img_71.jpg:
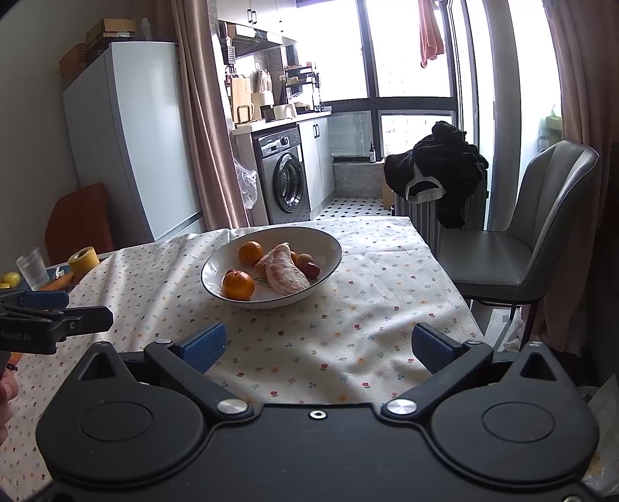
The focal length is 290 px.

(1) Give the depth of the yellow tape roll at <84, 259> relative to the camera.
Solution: 0.501 m, roughly.
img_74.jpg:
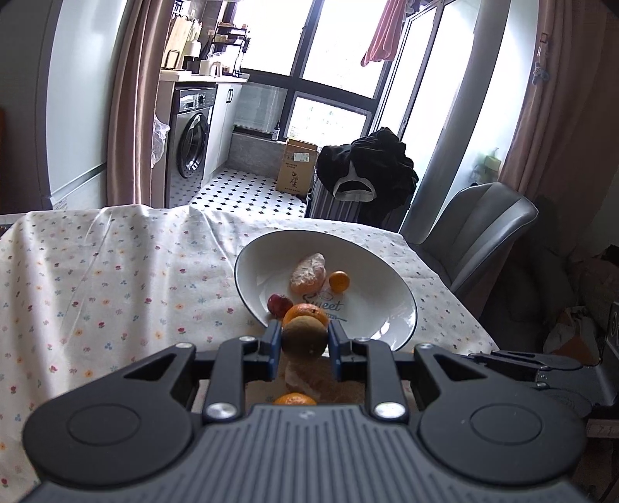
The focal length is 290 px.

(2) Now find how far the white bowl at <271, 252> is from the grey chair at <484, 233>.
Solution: Approximately 0.960 m.
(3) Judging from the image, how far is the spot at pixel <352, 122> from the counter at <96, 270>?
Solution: roughly 2.717 m
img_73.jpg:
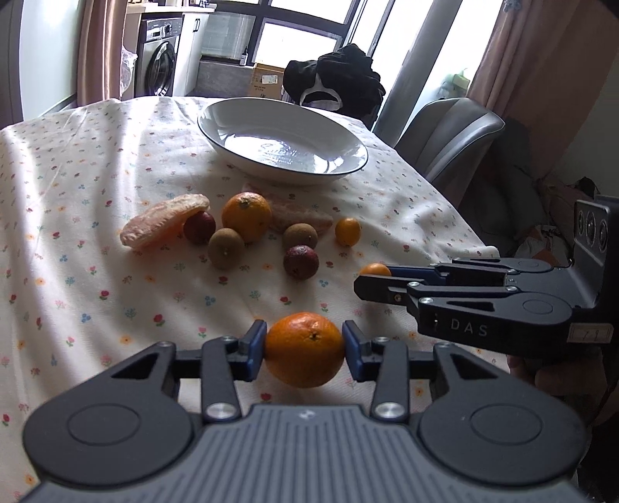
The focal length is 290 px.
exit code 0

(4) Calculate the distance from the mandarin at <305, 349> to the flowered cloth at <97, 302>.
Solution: Just about 0.138 m.
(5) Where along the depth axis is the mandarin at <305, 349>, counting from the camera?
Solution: The camera is 0.122 m from the mandarin at <305, 349>.
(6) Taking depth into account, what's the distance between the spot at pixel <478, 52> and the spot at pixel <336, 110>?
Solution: Estimated: 0.742 m.
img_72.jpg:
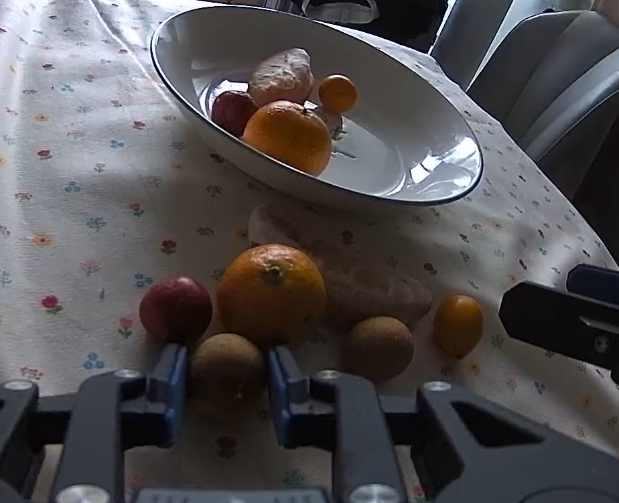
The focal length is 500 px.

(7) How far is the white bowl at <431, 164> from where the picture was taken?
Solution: The white bowl at <431, 164> sits about 0.302 m away.
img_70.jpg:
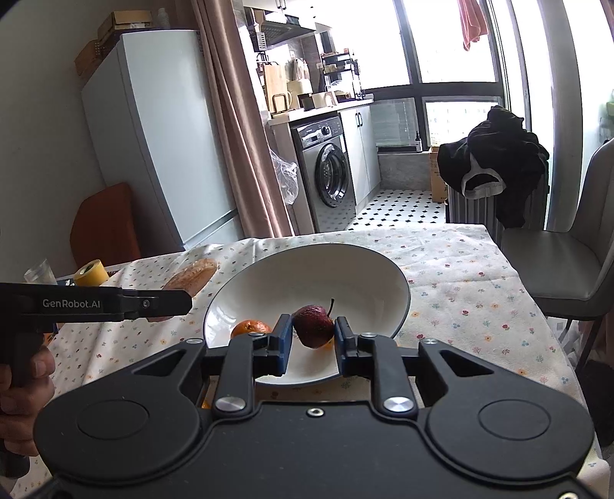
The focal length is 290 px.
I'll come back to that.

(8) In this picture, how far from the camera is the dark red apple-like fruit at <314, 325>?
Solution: Around 0.125 m.
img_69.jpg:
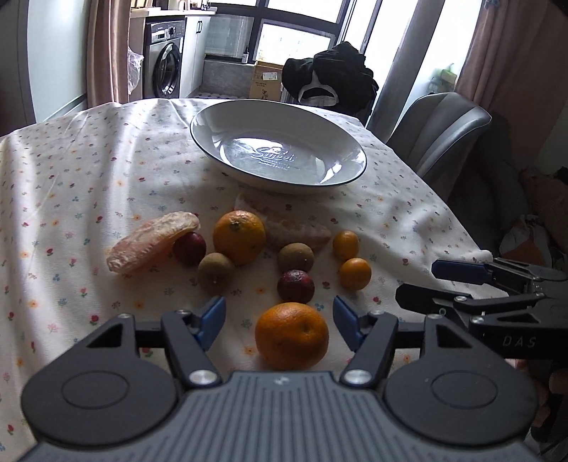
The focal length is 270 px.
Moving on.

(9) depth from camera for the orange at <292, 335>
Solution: Estimated at 0.132 m.
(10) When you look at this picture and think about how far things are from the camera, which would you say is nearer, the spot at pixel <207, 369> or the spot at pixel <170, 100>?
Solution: The spot at pixel <207, 369> is nearer the lens.
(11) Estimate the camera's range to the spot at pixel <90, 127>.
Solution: 0.291 m.
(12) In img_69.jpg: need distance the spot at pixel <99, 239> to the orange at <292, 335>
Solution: It comes to 0.165 m.
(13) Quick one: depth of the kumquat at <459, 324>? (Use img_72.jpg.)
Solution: Roughly 0.210 m from the viewpoint.
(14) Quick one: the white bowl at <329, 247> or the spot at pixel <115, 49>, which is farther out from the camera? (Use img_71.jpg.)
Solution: The spot at pixel <115, 49> sits farther back.
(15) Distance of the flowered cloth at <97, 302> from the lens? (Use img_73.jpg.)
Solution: About 0.149 m.
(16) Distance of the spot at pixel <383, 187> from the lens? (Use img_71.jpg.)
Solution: About 2.473 m from the camera.
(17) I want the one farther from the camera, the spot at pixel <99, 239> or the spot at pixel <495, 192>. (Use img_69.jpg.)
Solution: Looks like the spot at pixel <495, 192>.
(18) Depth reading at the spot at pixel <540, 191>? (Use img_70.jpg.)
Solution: About 0.816 m from the camera.
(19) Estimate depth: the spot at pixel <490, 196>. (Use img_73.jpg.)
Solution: Maybe 1.133 m.
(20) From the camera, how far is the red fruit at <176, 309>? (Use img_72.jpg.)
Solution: That's 0.157 m.
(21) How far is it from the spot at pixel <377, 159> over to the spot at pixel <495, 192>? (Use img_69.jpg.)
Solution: Around 1.067 m.
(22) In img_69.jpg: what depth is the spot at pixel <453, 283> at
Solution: Roughly 0.234 m from the viewpoint.
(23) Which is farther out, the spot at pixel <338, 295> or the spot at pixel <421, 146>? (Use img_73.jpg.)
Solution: The spot at pixel <421, 146> is the farther one.
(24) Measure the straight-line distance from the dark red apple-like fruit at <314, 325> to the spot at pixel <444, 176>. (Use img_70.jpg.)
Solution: It's about 1.061 m.
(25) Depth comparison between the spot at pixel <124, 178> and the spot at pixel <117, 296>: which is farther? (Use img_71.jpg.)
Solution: The spot at pixel <124, 178> sits farther back.
